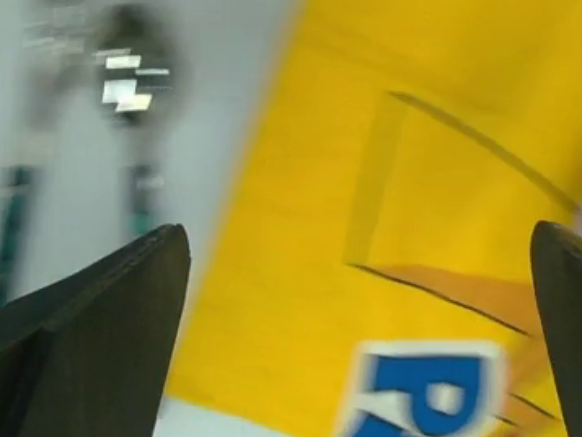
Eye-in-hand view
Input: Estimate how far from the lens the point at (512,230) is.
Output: Close to 32 centimeters.
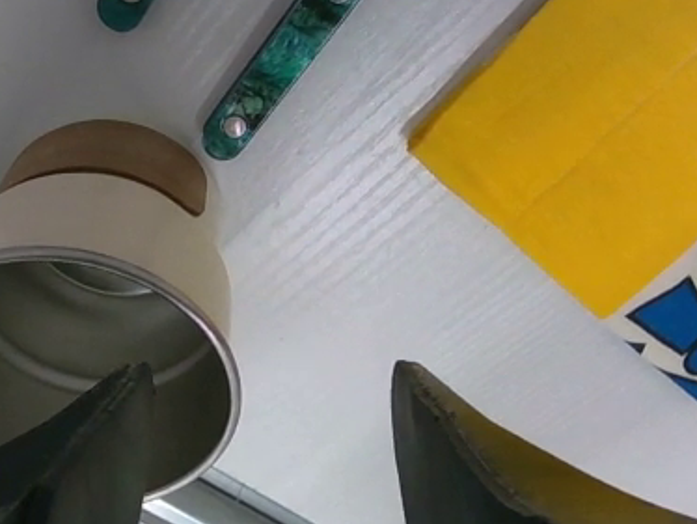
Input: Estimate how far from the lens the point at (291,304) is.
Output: Close to 25 centimeters.
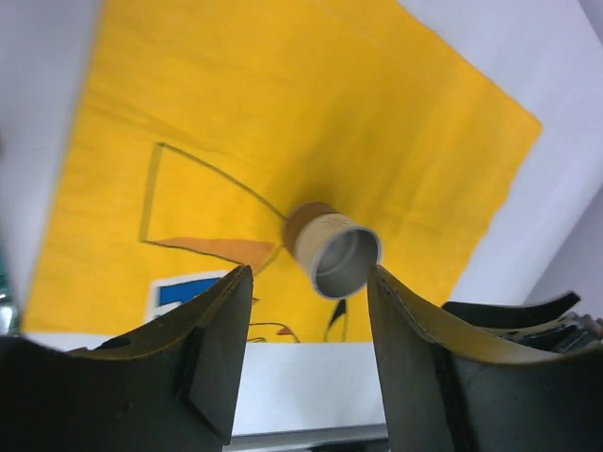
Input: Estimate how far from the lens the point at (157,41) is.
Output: Close to 27 centimeters.
